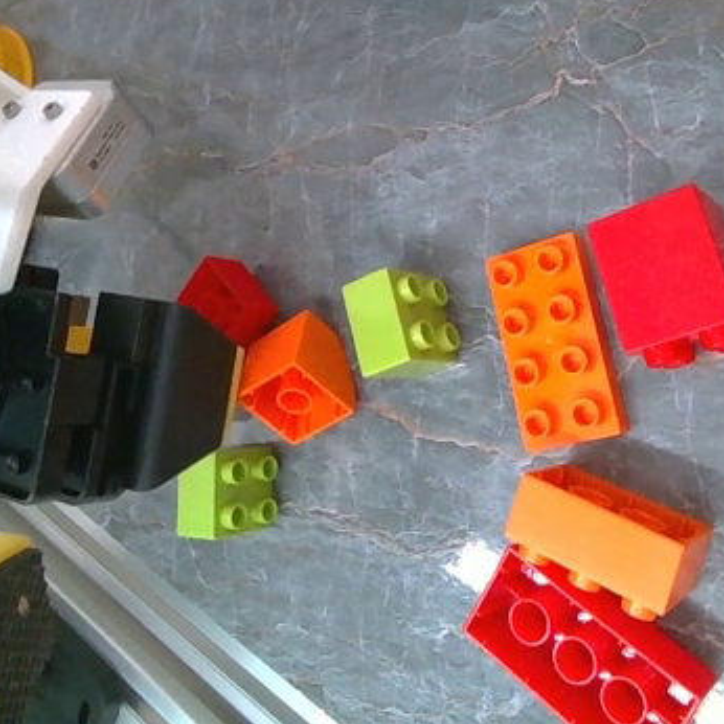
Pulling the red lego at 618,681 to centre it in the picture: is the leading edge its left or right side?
left

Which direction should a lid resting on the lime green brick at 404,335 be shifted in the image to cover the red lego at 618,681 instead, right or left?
right

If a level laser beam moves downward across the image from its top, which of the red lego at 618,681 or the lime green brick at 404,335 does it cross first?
the lime green brick

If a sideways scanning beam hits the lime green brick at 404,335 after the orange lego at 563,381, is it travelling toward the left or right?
left

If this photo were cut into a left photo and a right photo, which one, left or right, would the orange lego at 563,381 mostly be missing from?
left

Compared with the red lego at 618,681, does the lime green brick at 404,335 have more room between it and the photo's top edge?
no

